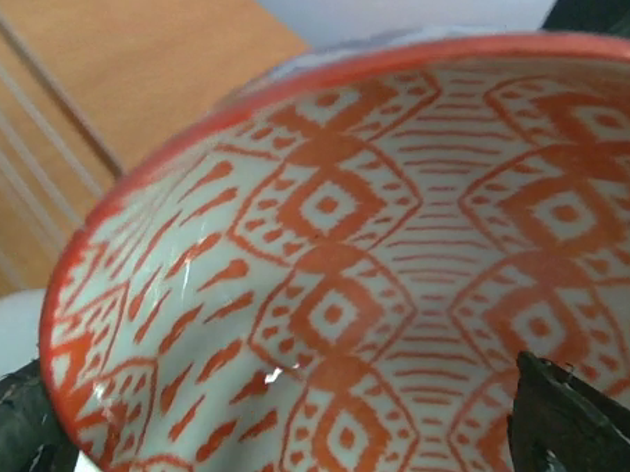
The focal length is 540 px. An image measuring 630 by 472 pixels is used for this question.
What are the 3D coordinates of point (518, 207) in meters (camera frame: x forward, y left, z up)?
(0.114, -0.042, 0.006)

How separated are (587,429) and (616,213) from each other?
0.05 metres

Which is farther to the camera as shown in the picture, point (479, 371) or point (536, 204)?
point (479, 371)

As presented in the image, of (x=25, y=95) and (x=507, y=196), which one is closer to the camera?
(x=507, y=196)

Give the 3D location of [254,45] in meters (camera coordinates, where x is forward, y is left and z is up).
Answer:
(0.681, 0.078, 0.246)

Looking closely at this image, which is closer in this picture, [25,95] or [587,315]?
[587,315]

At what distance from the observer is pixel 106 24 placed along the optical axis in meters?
0.55

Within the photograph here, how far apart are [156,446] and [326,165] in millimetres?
64

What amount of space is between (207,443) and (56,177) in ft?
1.20

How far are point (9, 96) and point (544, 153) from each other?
0.46m

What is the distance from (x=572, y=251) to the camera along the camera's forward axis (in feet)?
0.38

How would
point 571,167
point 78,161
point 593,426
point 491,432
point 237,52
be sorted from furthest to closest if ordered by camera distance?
1. point 237,52
2. point 78,161
3. point 491,432
4. point 571,167
5. point 593,426

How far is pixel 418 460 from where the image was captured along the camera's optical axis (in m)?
0.13

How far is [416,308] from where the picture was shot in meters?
0.14

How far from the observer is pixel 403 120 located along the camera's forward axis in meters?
0.10

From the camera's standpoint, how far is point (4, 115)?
426 mm

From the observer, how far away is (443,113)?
0.10 meters

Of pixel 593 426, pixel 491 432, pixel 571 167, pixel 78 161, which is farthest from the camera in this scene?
pixel 78 161

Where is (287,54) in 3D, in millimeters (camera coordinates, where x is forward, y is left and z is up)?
(709, 36, 242)

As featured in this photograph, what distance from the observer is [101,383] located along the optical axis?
9.3 centimetres

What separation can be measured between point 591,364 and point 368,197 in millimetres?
61

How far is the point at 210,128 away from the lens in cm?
6.2

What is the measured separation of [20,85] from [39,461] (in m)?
0.46
